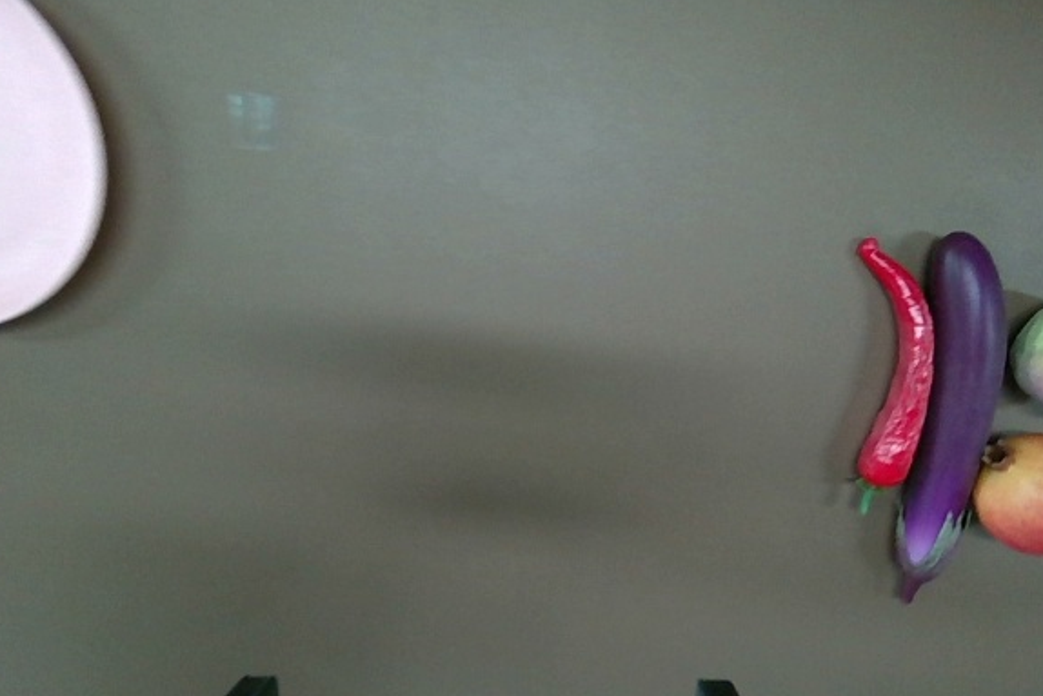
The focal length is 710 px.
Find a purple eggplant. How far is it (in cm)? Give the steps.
Pixel: (967, 300)
Opposite edges: (935, 576), (976, 239)
Apparent size = sqrt((976 - 935)^2 + (576 - 239)^2) = 339 px
True size: about 22.4 cm
Distance from the camera = focal length * true size / apparent size = 710 * 22.4 / 339 = 46.9 cm
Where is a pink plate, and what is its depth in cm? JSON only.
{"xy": [26, 142], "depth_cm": 38.4}
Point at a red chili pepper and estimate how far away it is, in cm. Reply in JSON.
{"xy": [889, 446], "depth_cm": 45.7}
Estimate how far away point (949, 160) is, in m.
0.428
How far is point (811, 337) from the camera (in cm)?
45.3
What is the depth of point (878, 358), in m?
0.461
